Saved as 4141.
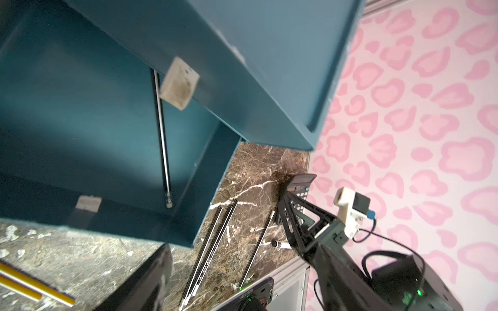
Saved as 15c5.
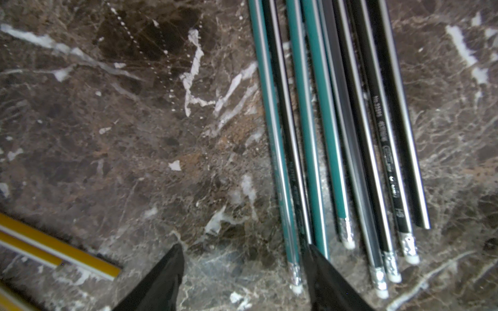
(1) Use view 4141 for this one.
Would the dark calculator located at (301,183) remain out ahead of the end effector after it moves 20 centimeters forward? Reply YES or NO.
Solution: YES
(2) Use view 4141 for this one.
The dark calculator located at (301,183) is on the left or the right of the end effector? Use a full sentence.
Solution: With respect to the fingers, the dark calculator located at (301,183) is located on the right.
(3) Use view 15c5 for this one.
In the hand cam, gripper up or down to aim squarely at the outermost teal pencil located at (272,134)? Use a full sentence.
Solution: To face the outermost teal pencil located at (272,134) head-on, the arm should shift in its camera frame up.
